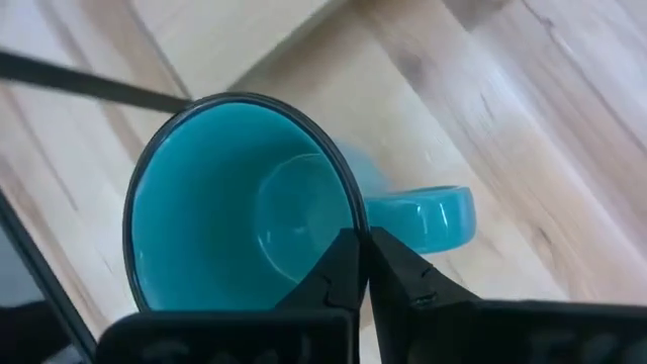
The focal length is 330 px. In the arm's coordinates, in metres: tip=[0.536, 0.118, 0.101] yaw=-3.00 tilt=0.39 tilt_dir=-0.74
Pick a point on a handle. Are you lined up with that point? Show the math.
Handle: pixel (430, 218)
Where the gripper would land: (382, 203)
Error right in the image ≈ 0.024 m
Error up in the image ≈ 0.007 m (measured parallel to the ground, though from here the point appears below the landing spot)
Image right, in the arm's axes = (cos(yaw), sin(yaw)) = (cos(-3.00), sin(-3.00)) = (-0.990, -0.141)
Image up, in the arm's axes = (-sin(yaw), cos(yaw)) = (0.141, -0.990)
Move = error right * image right + error up * image up = 0.024 * (-0.990, -0.141) + 0.007 * (0.141, -0.990) = (-0.023, -0.010) m
Target = tip + move = (0.536, 0.118) + (-0.023, -0.010) = (0.513, 0.108) m
Length of the move = sqrt((-0.023)^2 + (-0.010)^2) = 0.025 m
Lined up (within 0.02 m)? 0.025 >= 0.02, so no
